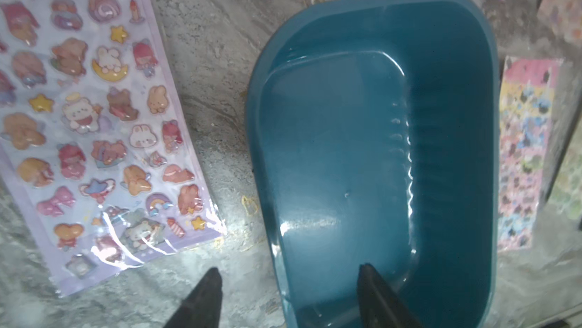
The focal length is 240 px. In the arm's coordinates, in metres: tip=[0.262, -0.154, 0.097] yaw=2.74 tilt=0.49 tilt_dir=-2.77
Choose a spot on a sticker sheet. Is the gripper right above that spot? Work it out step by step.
Sticker sheet: pixel (68, 94)
Where the gripper would land: (249, 200)
Error right in the image ≈ -0.097 m
Error up in the image ≈ 0.071 m
Image right, in the arm's axes = (cos(yaw), sin(yaw)) = (cos(2.74), sin(2.74)) = (-0.920, 0.391)
Image up, in the arm's axes = (-sin(yaw), cos(yaw)) = (-0.391, -0.920)
Move = error right * image right + error up * image up = -0.097 * (-0.920, 0.391) + 0.071 * (-0.391, -0.920) = (0.061, -0.103) m
Goal = tip + move = (0.262, -0.154) + (0.061, -0.103) = (0.323, -0.257) m
Distance to move = sqrt(0.061^2 + (-0.103)^2) = 0.120 m
Lined up (within 0.02 m)? 0.120 >= 0.02, so no
